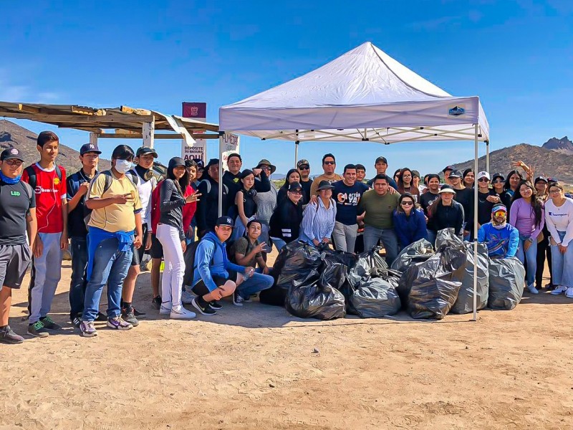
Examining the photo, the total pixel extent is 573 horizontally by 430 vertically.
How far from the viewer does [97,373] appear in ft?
12.3

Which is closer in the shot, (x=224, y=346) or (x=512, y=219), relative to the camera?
(x=224, y=346)

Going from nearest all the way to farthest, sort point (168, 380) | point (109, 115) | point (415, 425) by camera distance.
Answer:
point (415, 425) → point (168, 380) → point (109, 115)

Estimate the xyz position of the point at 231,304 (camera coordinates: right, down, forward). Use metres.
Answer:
(-0.70, 1.14, 6.10)

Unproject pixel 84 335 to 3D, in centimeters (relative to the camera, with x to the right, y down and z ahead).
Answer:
(-193, 114, 457)

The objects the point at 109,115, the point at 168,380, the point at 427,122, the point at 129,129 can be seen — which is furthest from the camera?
the point at 129,129

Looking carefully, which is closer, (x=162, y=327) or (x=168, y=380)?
(x=168, y=380)

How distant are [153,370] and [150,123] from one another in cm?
683

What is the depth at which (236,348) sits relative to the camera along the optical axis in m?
4.43

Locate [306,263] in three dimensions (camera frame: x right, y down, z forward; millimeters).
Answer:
(241, 591, 5867)

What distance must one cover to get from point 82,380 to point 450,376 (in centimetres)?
282

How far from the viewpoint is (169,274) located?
5.33 m

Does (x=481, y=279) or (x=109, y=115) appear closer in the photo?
(x=481, y=279)

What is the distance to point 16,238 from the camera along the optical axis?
4137 millimetres

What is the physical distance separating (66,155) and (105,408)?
42.8 m

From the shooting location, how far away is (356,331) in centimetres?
498

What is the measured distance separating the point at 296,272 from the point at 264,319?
2.48 feet

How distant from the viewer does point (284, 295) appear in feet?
19.7

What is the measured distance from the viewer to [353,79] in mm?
6453

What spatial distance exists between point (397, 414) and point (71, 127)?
1014 cm

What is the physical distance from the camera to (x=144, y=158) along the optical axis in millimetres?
5160

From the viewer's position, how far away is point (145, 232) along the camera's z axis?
18.0 ft

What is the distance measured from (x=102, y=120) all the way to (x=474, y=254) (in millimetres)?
7664
